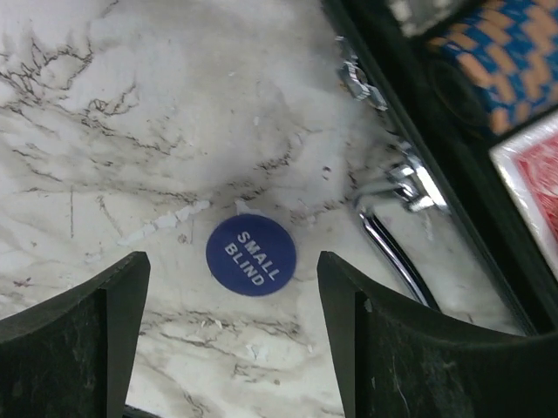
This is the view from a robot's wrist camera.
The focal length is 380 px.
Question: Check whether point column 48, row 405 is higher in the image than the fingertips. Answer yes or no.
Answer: No

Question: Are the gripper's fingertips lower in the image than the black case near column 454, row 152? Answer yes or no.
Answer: Yes

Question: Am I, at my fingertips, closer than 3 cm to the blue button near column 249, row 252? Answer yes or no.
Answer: No

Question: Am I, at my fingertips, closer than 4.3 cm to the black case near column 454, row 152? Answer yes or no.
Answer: No

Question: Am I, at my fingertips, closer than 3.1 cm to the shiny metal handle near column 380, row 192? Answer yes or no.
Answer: No

